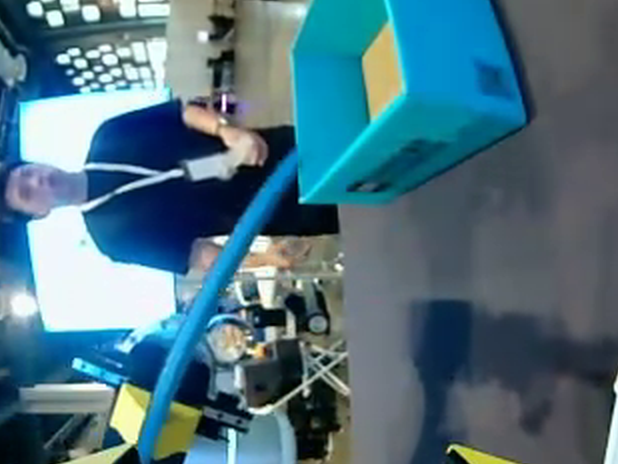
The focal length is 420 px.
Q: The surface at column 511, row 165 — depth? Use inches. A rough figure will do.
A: 16 in or so.
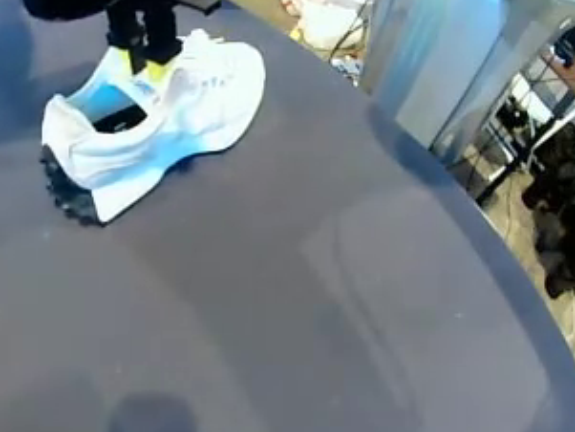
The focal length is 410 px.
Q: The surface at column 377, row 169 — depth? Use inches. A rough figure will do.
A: 19 in or so.
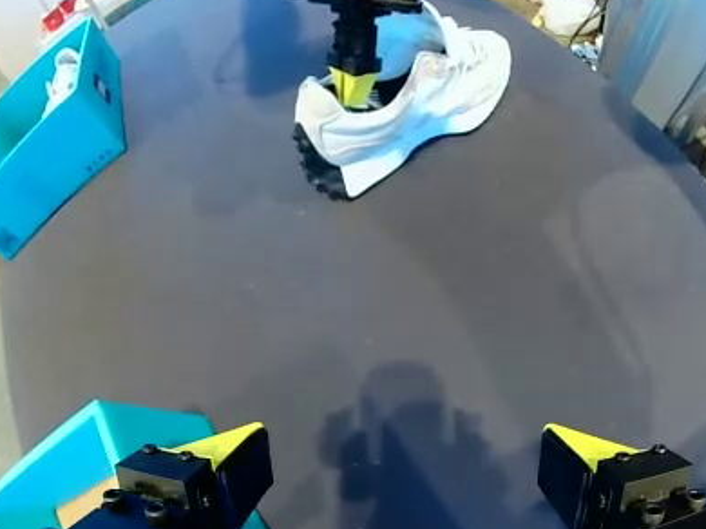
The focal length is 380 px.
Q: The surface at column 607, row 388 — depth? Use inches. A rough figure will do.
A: 11 in or so.
